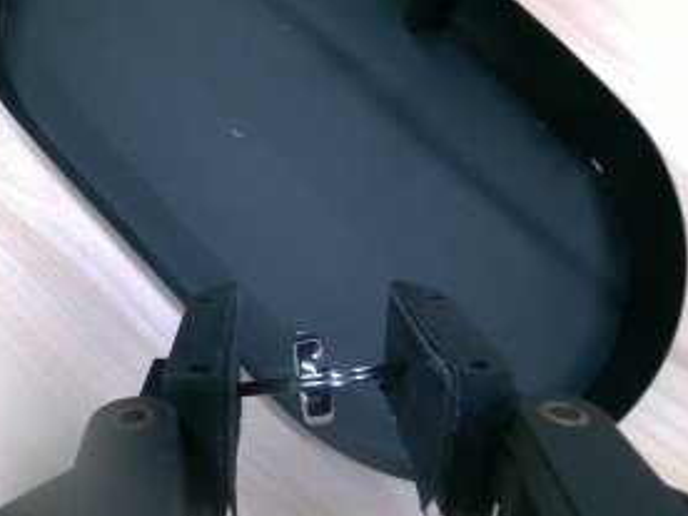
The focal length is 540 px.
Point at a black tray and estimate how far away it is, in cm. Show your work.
Pixel: (320, 153)
Edge pixels: (44, 149), (679, 220)
Apparent size = √((679 − 44)² + (220 − 149)²) = 639 px
Real size ≈ 23.6 cm
Depth = focal length × real size / apparent size = 540 × 23.6 / 639 = 19.9 cm
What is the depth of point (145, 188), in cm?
21.7
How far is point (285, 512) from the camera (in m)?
0.201
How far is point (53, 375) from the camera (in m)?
0.209
